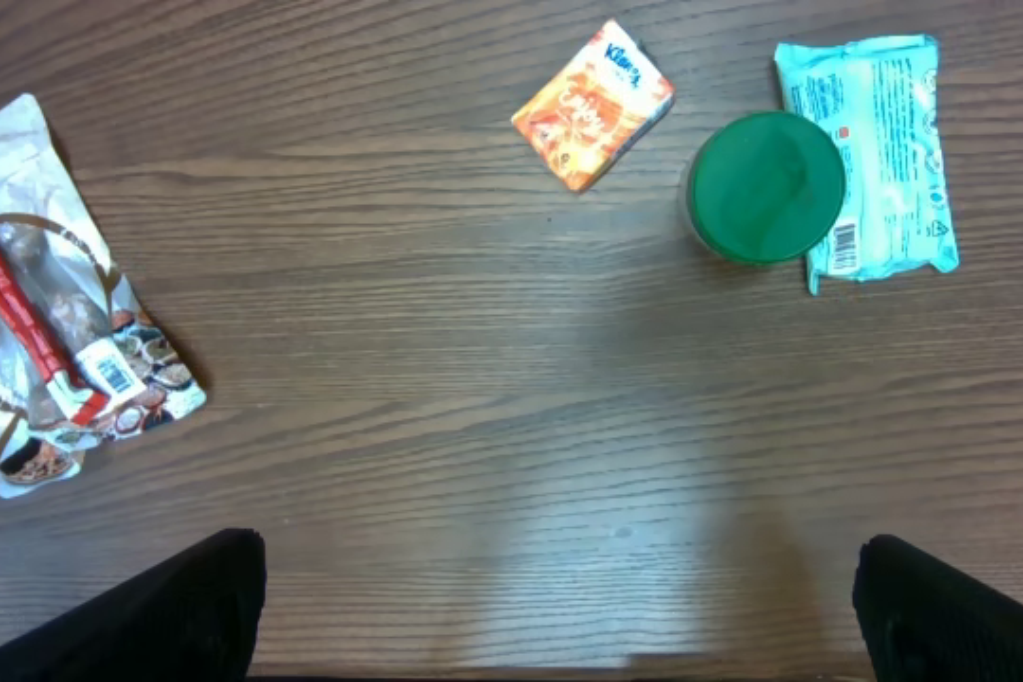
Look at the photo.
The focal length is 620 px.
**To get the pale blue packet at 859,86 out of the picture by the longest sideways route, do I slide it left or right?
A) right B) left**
B) left

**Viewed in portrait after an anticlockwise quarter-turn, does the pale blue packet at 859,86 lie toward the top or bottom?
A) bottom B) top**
B) top

